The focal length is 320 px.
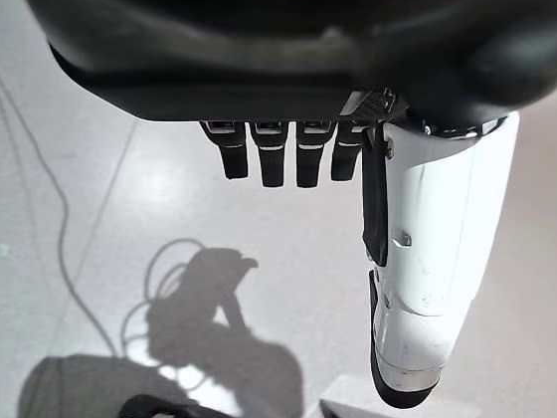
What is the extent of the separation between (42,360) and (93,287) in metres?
0.11

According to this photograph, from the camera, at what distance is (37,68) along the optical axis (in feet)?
1.92

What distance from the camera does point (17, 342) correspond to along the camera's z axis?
1.454 feet

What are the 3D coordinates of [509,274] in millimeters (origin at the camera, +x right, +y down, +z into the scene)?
(402, 113, 545)

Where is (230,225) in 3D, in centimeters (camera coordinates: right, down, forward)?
(-7.7, 2.7, 52.5)

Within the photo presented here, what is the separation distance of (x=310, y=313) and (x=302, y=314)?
0.041 ft

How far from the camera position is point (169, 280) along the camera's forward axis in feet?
1.61

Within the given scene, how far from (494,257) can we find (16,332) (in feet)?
2.43

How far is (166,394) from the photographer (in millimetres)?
442

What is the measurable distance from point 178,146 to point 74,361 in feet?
1.13

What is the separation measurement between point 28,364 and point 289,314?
35.0 cm

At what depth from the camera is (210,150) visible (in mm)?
565

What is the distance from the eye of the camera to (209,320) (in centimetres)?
47.7

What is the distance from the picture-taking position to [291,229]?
53.2 cm

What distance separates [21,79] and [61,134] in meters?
0.14

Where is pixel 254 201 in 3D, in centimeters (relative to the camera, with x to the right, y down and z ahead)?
(-4.0, -1.2, 54.1)

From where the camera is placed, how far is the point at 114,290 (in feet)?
1.57

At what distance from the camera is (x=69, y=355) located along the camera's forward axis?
446mm
